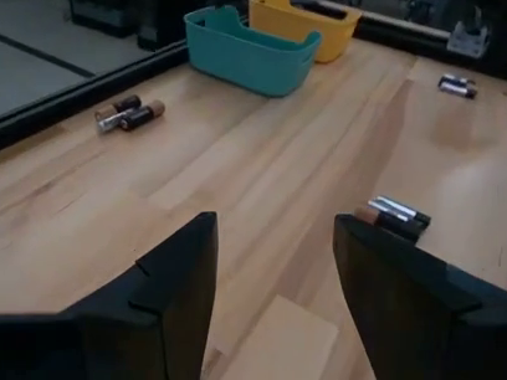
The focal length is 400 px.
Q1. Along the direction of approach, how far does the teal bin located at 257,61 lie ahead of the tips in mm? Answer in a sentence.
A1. The teal bin located at 257,61 lies ahead of the gripper tips, along the gripper axis, by 359 millimeters.

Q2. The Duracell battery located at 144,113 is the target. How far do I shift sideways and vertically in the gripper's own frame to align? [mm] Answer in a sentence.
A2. To center the Duracell battery located at 144,113 on the tool axis, the gripper moves 100 millimeters left and 34 millimeters down.

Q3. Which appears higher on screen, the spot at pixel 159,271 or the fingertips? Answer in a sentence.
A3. In the photo, the fingertips appear higher than the spot at pixel 159,271.

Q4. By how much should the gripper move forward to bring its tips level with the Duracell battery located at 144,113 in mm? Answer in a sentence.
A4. Ignoring sideways offset, the Duracell battery located at 144,113 is ahead of the fingertips along the tool axis by 280 millimeters.

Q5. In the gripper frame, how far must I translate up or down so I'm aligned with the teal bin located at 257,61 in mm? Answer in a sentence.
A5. Relative to where the jaws point in the wrist view, the teal bin located at 257,61 is 7 millimeters up.

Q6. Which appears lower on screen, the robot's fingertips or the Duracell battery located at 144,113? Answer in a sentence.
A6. The robot's fingertips are lower in the image.

